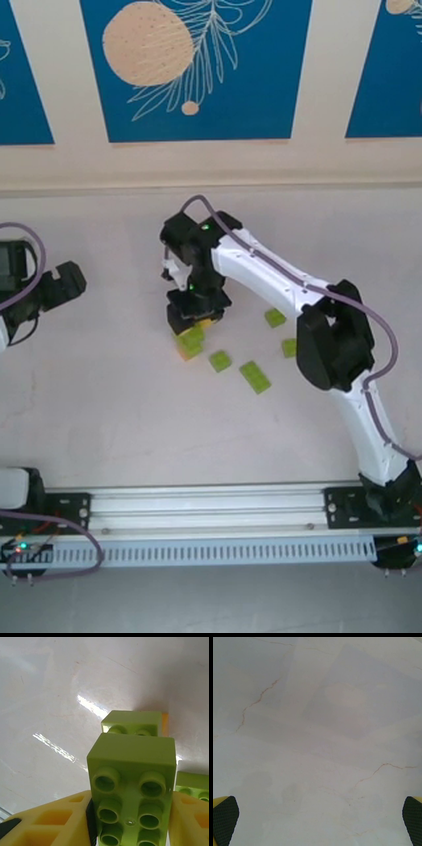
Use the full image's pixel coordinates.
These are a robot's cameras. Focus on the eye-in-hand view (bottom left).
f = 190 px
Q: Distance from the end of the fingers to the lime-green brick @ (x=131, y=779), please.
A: 2.9 cm.
